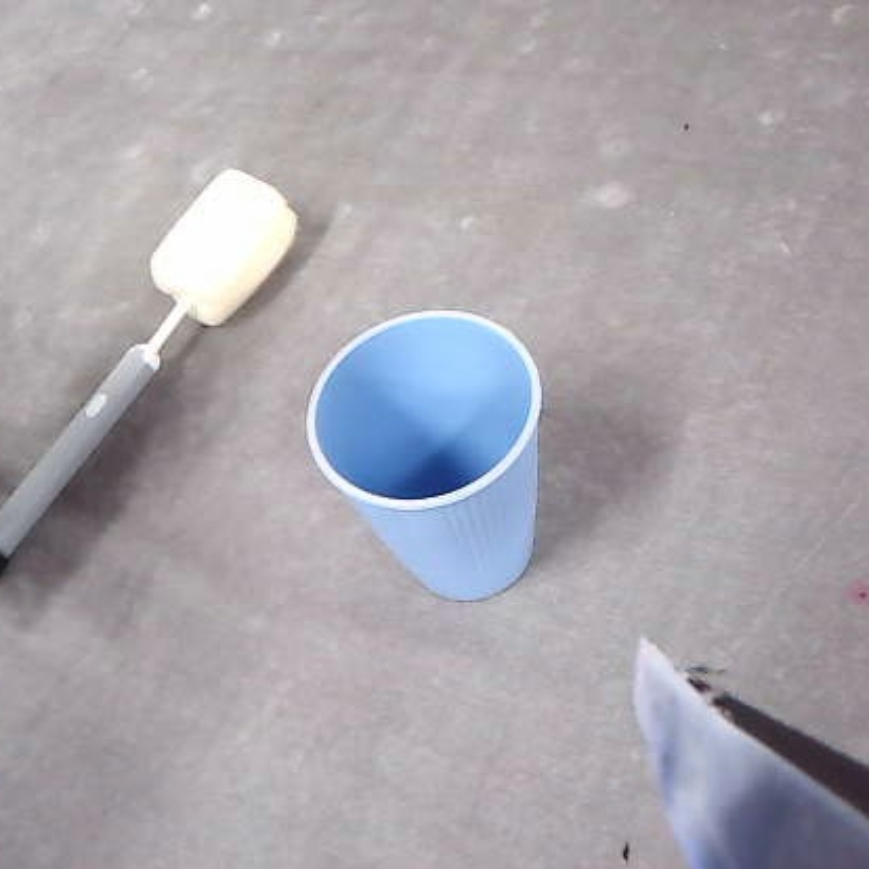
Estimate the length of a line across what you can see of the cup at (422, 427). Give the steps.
True span ~ 10.5 cm
Opposite edges: (416, 576), (428, 312)
Span in the image = sqrt((428 - 416)**2 + (576 - 312)**2) = 264 px
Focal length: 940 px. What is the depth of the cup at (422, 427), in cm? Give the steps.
Distance = focal length * true span / span in the image = 940 * 10.5 / 264 = 37.4 cm
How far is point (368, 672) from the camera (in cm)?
40.2
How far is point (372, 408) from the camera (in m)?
0.377
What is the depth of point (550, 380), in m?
0.448
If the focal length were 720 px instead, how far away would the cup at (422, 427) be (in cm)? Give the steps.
Distance = focal length * true span / span in the image = 720 * 10.5 / 264 = 28.6 cm
